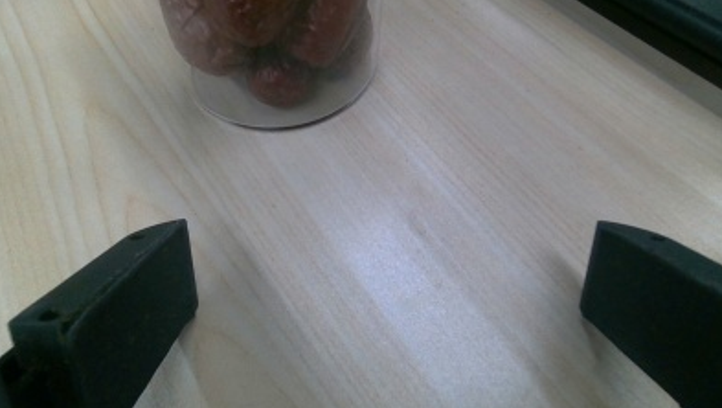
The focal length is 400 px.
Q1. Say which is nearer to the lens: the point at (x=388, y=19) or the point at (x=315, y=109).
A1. the point at (x=315, y=109)

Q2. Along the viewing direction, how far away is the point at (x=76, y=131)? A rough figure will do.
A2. 0.12 m

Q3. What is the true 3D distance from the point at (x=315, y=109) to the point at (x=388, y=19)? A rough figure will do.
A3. 0.05 m

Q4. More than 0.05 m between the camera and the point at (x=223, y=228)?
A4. yes

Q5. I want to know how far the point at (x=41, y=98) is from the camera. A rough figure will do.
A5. 0.12 m

